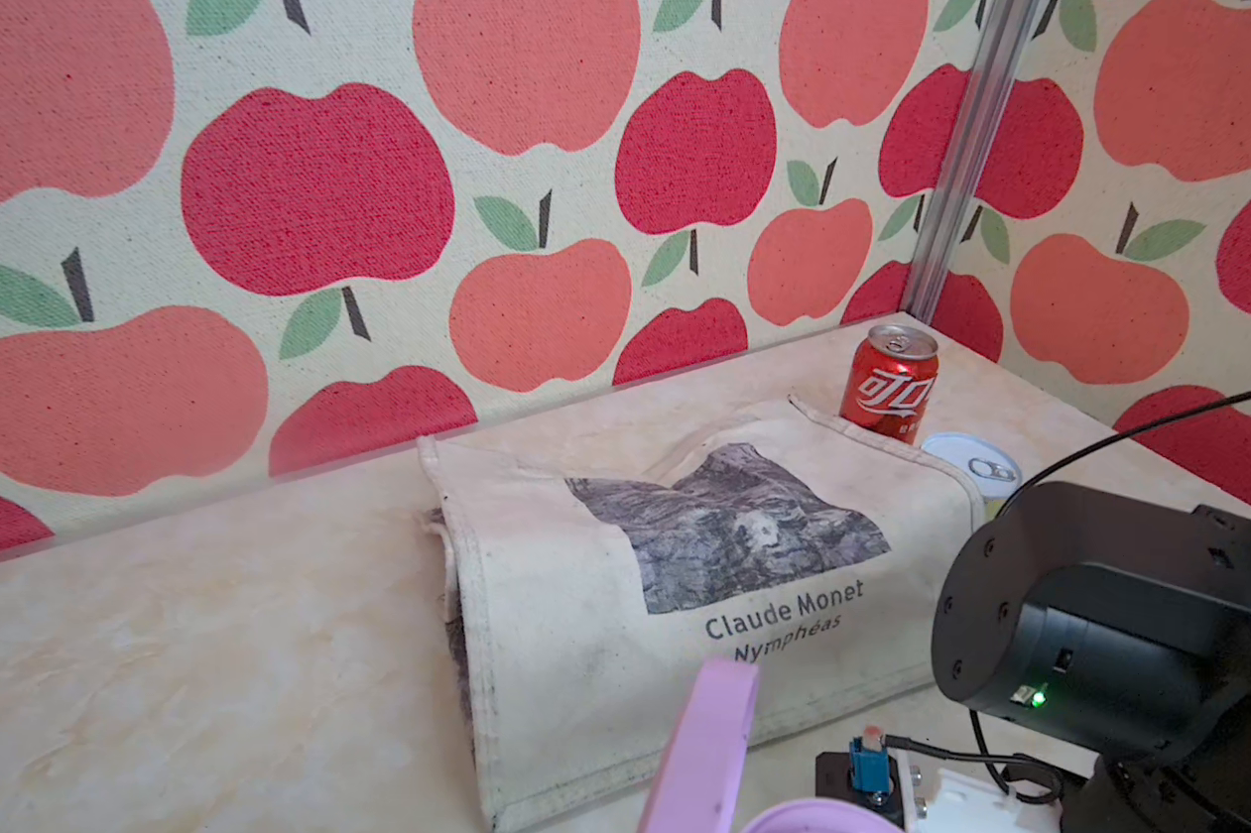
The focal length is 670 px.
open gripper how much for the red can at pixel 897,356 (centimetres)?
6.2 centimetres

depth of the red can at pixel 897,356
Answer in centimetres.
51.4 centimetres

